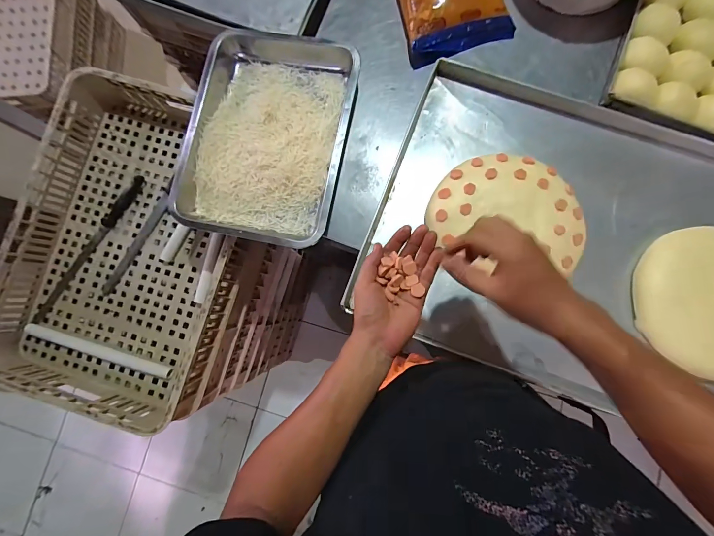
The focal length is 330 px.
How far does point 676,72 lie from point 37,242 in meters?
1.20

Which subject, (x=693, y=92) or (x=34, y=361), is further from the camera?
(x=34, y=361)

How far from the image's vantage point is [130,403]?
62.5cm

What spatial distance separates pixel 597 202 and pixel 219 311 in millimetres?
707

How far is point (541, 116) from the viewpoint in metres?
0.56

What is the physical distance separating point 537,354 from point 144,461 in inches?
65.57

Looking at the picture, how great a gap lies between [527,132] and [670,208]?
0.25 m

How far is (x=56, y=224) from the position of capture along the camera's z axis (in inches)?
26.84

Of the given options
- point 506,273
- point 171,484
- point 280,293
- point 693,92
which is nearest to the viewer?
point 506,273

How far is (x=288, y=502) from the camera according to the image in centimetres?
32.7

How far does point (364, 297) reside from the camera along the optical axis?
396mm

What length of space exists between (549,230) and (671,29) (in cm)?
40.4

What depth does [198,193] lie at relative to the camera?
0.57 meters

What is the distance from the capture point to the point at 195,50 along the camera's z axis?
2.410 feet

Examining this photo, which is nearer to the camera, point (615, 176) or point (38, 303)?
point (615, 176)

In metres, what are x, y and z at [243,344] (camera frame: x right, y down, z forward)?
(-0.280, 0.187, 0.807)

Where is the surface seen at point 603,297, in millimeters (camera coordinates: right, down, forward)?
(395, 47, 525)

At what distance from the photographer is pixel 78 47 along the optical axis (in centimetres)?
141.3

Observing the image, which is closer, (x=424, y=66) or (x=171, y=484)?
(x=424, y=66)

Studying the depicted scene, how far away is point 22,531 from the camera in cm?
143.9

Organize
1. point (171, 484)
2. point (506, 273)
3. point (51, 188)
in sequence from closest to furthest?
point (506, 273)
point (51, 188)
point (171, 484)

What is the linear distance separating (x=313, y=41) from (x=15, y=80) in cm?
164.1

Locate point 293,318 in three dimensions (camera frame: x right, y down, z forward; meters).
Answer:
(-0.238, 0.190, 1.225)
